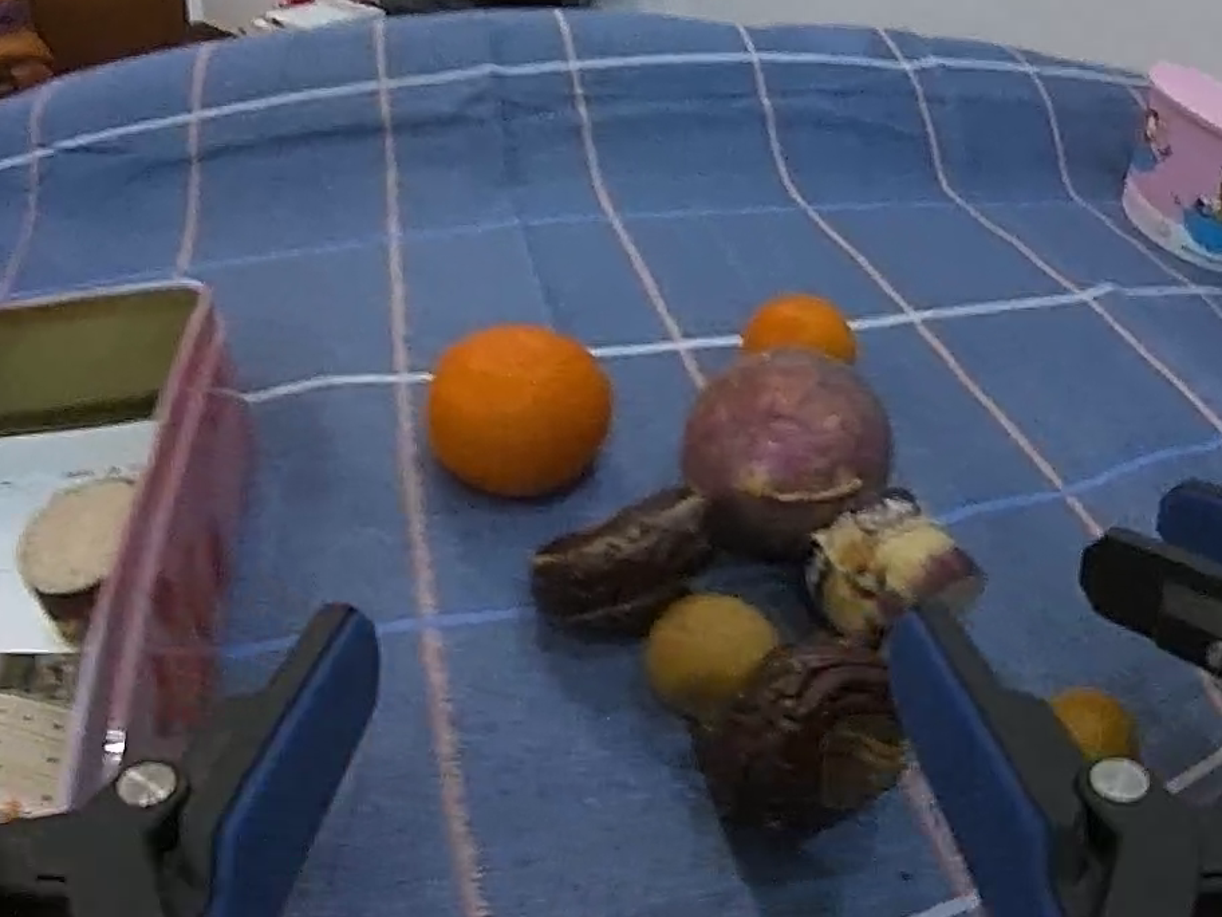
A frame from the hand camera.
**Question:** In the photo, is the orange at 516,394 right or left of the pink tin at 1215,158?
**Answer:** Left

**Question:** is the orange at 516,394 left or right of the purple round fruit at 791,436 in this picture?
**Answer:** Left

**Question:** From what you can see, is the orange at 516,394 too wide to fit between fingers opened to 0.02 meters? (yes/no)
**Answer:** Yes

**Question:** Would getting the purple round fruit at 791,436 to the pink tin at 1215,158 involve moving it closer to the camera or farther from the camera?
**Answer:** Farther

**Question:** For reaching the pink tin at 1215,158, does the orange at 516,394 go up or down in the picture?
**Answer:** Up

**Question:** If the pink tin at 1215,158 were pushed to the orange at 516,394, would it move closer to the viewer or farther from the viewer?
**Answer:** Closer

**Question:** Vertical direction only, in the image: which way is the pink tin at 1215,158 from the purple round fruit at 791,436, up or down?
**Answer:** Up

